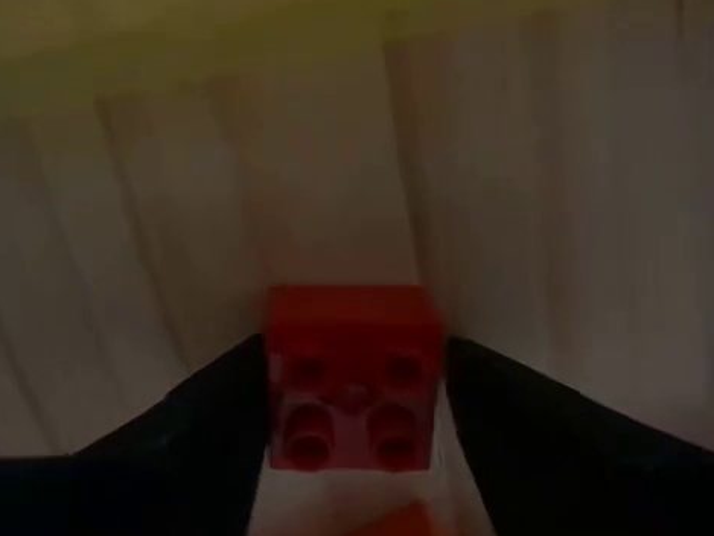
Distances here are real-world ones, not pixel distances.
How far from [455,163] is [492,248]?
0.064ft

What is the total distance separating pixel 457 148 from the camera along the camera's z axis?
0.099 meters

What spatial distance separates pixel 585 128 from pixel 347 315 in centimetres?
5.9

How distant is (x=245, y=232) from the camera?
101 mm

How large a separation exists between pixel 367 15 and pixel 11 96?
0.069 meters

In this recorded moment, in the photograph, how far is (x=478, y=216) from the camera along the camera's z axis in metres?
0.103

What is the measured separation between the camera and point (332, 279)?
4.11 inches

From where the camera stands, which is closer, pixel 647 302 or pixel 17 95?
pixel 17 95

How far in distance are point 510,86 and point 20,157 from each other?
97 millimetres

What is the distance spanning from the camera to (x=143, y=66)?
9.0cm

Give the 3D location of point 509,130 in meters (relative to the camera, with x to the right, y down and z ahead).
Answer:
(0.029, -0.027, 0.099)

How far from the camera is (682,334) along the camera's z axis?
0.114 metres

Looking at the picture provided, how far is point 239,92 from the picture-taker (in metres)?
0.093

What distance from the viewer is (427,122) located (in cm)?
9.7

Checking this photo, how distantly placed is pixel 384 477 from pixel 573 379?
49 millimetres

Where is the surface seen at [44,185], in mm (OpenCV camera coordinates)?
(-63, -17, 95)

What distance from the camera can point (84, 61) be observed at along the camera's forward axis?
0.089m

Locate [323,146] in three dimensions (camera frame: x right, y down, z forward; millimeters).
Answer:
(-7, -24, 97)

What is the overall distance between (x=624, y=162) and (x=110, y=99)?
0.101 meters
